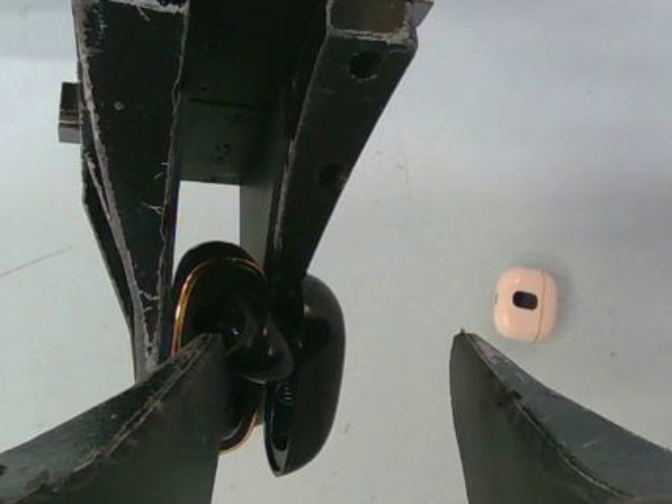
I'm trying to figure out if the spot at column 415, row 276 or the spot at column 199, row 265 is closer to the camera. Which?
=> The spot at column 199, row 265.
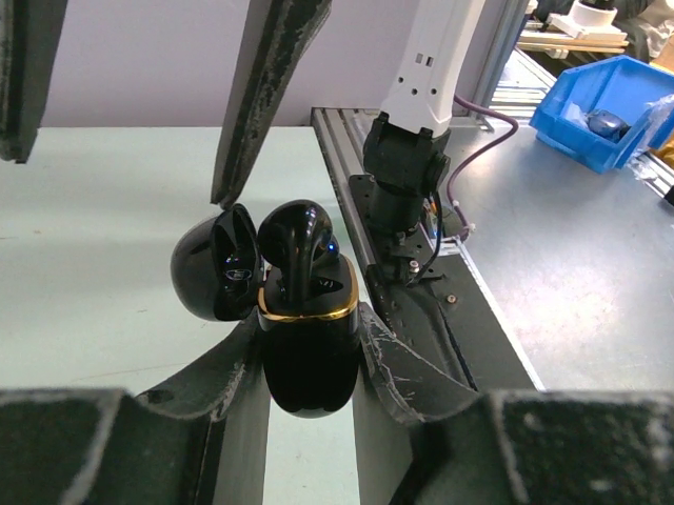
I'm trying to figure out if the spot at column 200, row 135 or the spot at column 450, row 392 is closer to the camera. Which?
=> The spot at column 450, row 392.
